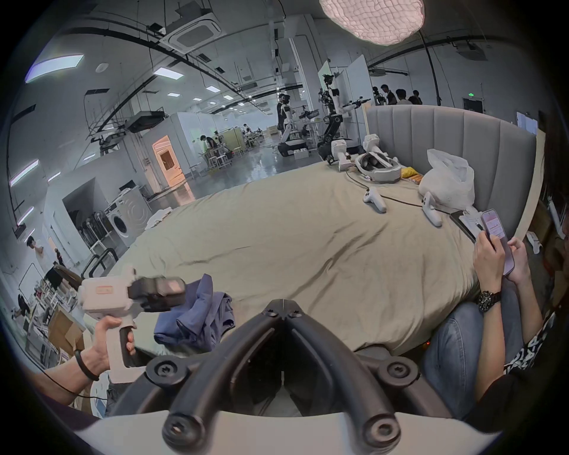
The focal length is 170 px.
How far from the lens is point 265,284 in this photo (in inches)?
15.97

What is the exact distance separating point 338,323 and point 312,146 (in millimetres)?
4236

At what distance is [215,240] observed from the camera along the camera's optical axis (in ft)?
2.079

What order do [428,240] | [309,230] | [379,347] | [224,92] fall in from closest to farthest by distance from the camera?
[379,347], [428,240], [309,230], [224,92]

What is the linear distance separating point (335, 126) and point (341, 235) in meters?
2.614

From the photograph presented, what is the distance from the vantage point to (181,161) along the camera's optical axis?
596.3cm

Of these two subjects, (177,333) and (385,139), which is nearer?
(177,333)

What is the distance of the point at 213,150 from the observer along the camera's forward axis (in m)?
5.804

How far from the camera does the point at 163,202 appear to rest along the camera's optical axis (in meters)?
4.416

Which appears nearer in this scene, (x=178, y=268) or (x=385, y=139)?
(x=178, y=268)

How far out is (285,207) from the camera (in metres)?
0.708

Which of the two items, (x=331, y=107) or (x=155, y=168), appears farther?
(x=155, y=168)

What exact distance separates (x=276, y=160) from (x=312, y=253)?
3953mm

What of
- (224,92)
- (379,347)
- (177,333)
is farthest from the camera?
(224,92)

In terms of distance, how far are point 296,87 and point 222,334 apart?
815.2 cm

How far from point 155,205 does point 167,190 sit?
1.448 metres

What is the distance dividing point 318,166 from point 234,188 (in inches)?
24.38

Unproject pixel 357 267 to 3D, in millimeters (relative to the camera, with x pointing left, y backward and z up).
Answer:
(-174, -374, -96)

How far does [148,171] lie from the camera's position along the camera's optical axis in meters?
5.518

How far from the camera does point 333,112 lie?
7.425ft

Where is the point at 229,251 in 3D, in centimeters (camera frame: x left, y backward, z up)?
(18.8, -55.4, -8.1)

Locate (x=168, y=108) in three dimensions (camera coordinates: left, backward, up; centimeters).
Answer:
(500.4, -486.8, 514.5)

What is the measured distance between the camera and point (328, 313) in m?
0.302
